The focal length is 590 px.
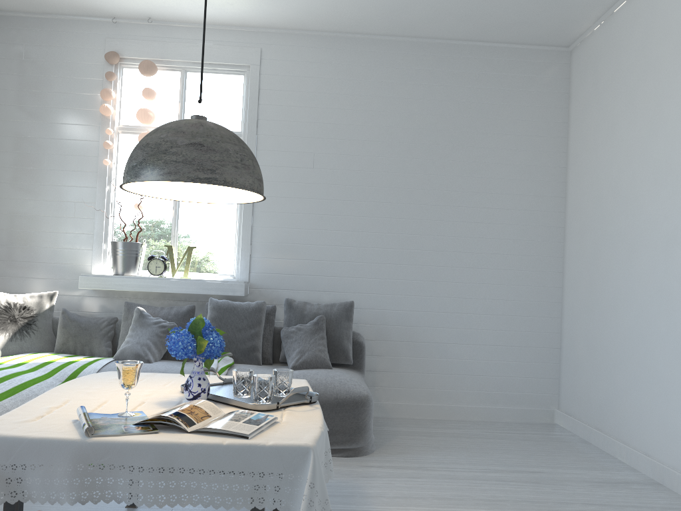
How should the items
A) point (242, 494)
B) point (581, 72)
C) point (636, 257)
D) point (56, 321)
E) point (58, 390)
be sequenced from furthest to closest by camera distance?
point (581, 72) > point (56, 321) > point (636, 257) > point (58, 390) > point (242, 494)

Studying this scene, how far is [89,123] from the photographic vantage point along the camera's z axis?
18.5 feet

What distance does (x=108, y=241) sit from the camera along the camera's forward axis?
5635mm

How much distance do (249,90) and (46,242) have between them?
241 centimetres

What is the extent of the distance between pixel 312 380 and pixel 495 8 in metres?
3.52

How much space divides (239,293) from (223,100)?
1.92m

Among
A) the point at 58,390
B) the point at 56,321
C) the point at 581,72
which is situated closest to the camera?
the point at 58,390

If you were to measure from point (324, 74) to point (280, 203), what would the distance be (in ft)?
4.36

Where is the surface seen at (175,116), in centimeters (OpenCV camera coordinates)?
(-160, -145, 573)

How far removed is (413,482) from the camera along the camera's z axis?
374 cm

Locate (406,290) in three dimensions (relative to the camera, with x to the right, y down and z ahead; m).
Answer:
(0.63, 0.23, 5.70)

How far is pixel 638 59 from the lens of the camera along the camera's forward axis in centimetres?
457

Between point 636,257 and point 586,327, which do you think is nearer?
point 636,257

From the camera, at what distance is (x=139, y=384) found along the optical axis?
2810 millimetres

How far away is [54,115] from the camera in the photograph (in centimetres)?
561

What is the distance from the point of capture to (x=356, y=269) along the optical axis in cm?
569

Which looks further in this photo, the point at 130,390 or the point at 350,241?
the point at 350,241

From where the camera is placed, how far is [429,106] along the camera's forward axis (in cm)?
577

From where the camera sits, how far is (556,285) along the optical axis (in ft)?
18.9

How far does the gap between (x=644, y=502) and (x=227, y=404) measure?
272cm

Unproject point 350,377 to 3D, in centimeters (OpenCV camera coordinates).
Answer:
(8, 87, 462)

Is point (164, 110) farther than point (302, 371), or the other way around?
point (164, 110)

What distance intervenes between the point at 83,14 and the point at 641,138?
16.6ft
